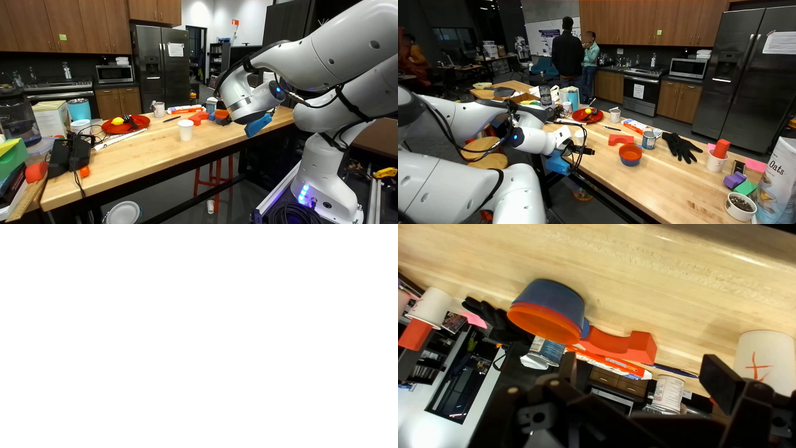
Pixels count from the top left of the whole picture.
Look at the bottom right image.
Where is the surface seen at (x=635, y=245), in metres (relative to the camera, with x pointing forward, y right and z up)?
(0.211, 0.035, 0.083)

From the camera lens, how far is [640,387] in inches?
113.99

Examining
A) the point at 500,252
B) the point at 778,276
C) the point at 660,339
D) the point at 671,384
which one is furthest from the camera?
the point at 671,384

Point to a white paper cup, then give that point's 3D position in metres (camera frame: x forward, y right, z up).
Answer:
(764, 357), at (0.265, 0.195, -0.025)

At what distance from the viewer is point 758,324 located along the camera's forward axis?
269 mm

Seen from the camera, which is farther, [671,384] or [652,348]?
[671,384]

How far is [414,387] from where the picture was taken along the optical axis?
16.612 ft

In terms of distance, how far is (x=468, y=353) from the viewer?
5490 mm

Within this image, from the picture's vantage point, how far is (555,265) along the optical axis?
28.0 centimetres

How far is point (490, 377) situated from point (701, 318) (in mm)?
5897

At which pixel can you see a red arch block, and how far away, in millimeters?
(615, 345), 451 millimeters

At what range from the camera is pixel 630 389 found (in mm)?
2877

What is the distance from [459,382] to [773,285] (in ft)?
20.38

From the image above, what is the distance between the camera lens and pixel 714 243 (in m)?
0.19

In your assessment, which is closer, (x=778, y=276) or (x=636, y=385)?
(x=778, y=276)

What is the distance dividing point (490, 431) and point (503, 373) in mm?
2638

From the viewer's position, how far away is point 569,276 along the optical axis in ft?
0.96

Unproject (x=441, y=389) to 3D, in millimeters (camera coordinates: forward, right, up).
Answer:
(5196, -3553, -1228)

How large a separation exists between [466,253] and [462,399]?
5.92 meters
